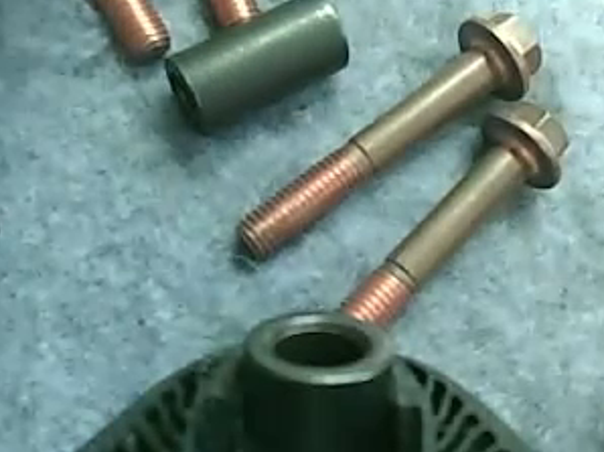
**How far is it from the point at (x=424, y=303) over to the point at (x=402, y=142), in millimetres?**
33mm

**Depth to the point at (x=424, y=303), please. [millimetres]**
186mm

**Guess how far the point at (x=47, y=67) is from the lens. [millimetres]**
189mm

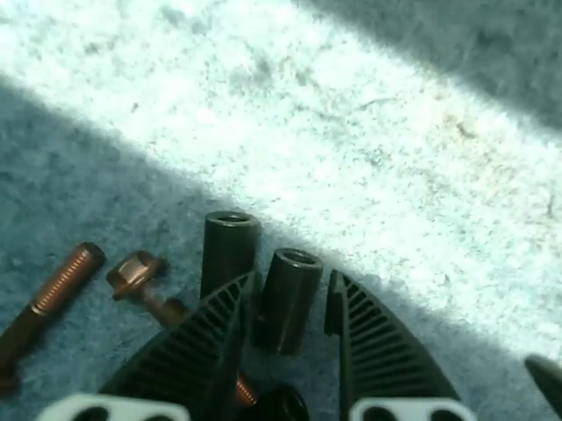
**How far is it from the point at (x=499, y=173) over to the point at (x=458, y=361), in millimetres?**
73mm

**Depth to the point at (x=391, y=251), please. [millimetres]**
144mm

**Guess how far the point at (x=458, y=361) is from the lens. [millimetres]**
153mm

